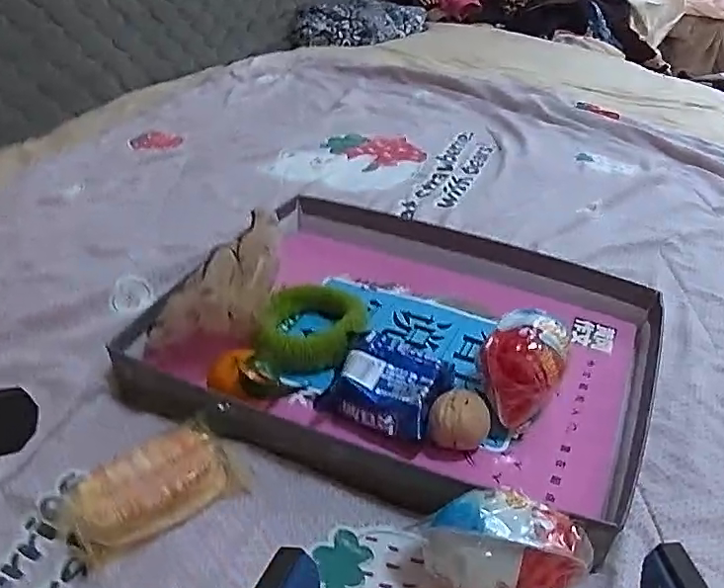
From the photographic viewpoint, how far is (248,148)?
659 mm

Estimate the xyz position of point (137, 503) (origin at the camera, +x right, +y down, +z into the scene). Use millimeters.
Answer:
(-104, 88, 248)

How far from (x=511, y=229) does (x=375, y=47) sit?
0.895 meters

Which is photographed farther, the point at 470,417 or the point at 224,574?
the point at 470,417

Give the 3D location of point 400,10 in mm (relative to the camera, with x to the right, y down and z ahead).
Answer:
(68, -750, 1477)

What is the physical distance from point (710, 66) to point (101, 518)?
2.713 metres

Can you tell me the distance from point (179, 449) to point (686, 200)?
0.577 m

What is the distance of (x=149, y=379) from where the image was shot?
0.327 metres

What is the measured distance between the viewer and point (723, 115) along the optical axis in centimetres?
109.3

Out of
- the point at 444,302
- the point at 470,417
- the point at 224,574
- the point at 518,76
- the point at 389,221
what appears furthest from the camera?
the point at 518,76

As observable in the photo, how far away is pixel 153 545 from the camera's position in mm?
253

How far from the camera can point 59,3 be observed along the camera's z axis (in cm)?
78.4

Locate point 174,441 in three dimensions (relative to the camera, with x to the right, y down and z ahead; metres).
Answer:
(-0.093, 0.067, 0.279)

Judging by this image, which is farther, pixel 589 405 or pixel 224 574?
pixel 589 405

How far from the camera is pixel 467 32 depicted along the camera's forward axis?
153.7 centimetres

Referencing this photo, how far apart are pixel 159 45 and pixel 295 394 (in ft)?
2.950

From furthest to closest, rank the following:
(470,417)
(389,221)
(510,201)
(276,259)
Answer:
(510,201) → (389,221) → (276,259) → (470,417)

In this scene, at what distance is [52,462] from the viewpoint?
0.979 feet

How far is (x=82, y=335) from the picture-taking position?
38.5cm

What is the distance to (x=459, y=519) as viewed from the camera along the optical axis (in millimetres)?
220

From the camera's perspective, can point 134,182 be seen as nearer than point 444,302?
No

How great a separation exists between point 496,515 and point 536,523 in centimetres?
1.6

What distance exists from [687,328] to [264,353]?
0.307 m
